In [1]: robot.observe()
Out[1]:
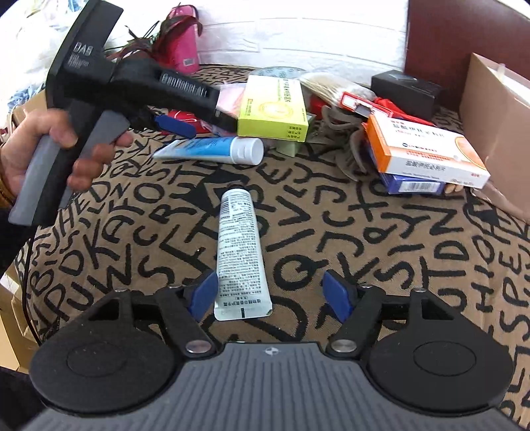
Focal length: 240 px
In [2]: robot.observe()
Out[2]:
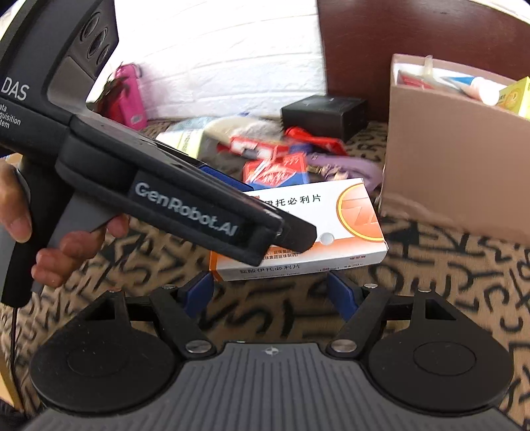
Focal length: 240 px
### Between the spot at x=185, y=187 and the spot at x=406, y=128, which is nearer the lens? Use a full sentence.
Between the spot at x=406, y=128 and the spot at x=185, y=187, the lens is nearest to the spot at x=185, y=187.

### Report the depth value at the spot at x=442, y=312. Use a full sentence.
The range from the camera to the spot at x=442, y=312 is 6.8 cm.

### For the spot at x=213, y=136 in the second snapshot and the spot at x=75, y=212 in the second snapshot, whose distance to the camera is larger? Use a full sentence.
Looking at the spot at x=213, y=136 in the second snapshot and the spot at x=75, y=212 in the second snapshot, the one further back is the spot at x=213, y=136 in the second snapshot.

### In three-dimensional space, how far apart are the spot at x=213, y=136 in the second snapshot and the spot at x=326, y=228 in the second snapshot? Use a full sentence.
A string stretched from the spot at x=213, y=136 in the second snapshot to the spot at x=326, y=228 in the second snapshot would measure 22.1 cm.

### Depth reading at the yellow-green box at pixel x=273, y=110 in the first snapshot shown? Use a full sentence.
Looking through the camera, the yellow-green box at pixel x=273, y=110 in the first snapshot shown is about 23.0 cm away.

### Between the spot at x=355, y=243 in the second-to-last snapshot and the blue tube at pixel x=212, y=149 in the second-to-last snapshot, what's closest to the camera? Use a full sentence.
Between the spot at x=355, y=243 in the second-to-last snapshot and the blue tube at pixel x=212, y=149 in the second-to-last snapshot, the one that comes first in depth is the spot at x=355, y=243 in the second-to-last snapshot.

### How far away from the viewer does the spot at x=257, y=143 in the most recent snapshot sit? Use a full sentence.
The depth of the spot at x=257, y=143 in the most recent snapshot is 24.6 cm.

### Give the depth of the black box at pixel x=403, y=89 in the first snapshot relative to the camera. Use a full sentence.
The black box at pixel x=403, y=89 in the first snapshot is at a depth of 27.7 cm.

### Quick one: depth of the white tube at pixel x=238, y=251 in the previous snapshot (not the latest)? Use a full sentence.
Seen from the camera, the white tube at pixel x=238, y=251 in the previous snapshot (not the latest) lies at a depth of 16.7 cm.

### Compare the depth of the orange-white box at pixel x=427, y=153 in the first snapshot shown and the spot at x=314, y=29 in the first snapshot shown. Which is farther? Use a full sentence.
Between the orange-white box at pixel x=427, y=153 in the first snapshot shown and the spot at x=314, y=29 in the first snapshot shown, the one lying at greater depth is the spot at x=314, y=29 in the first snapshot shown.

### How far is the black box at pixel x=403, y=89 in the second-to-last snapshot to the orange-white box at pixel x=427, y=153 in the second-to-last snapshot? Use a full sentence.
The straight-line distance between the black box at pixel x=403, y=89 in the second-to-last snapshot and the orange-white box at pixel x=427, y=153 in the second-to-last snapshot is 17.7 cm.

